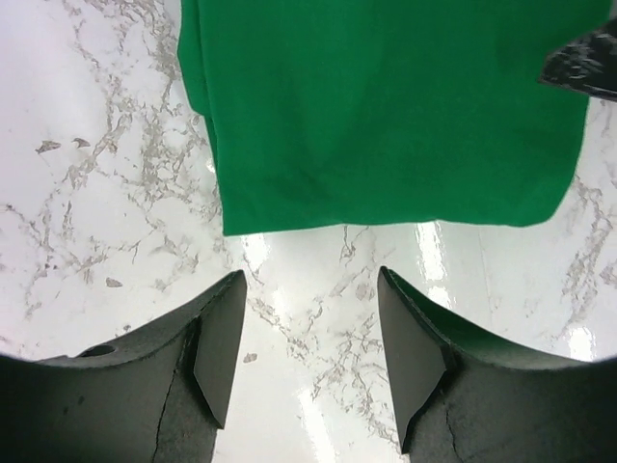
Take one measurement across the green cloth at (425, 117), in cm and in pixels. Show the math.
Physical span: about 20.2 cm
Opposite edges: (205, 117), (584, 117)
Span in the image = 584 - 205 = 379 px
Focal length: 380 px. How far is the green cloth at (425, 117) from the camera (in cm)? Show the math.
Distance = focal length * physical span / span in the image = 380 * 20.2 / 379 = 20.3 cm
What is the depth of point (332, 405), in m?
0.275
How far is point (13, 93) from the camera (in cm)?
21.3
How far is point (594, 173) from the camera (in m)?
0.226
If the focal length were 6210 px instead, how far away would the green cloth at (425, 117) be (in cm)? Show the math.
Distance = focal length * physical span / span in the image = 6210 * 20.2 / 379 = 331.0 cm
